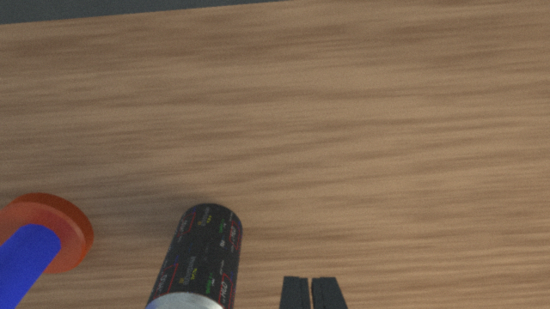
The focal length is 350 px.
**Question:** From the wrist camera view, is the can on the gripper's left side? (yes/no)
**Answer:** Yes

**Question:** What is the fingertip distance to the point at (400, 0), in mm? Digits only.
**Answer:** 252

**Question:** How much approach distance remains between the fingertips and the point at (289, 156), in mm? Digits only.
**Answer:** 225

**Question:** For the point at (263, 247), what's the left/right correction for the gripper, in mm?
**Answer:** left by 21

